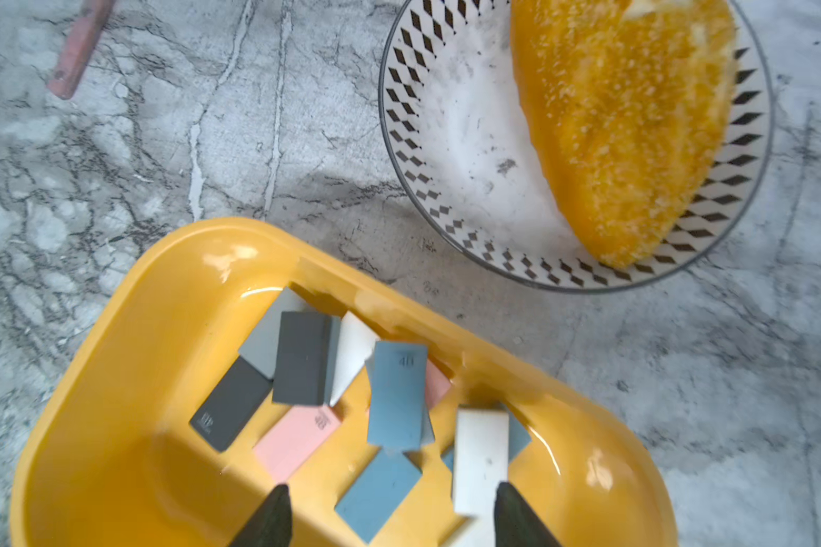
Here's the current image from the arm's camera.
Question: Turn this picture upside down. Is the black eraser at (236, 397) then on the left or right of the blue eraser at (366, 507)?
Answer: right

Question: If every pixel's y is replaced by the image height minus y, which side of the black eraser at (236, 397) does the blue eraser at (366, 507) land on, right or left?
Answer: right

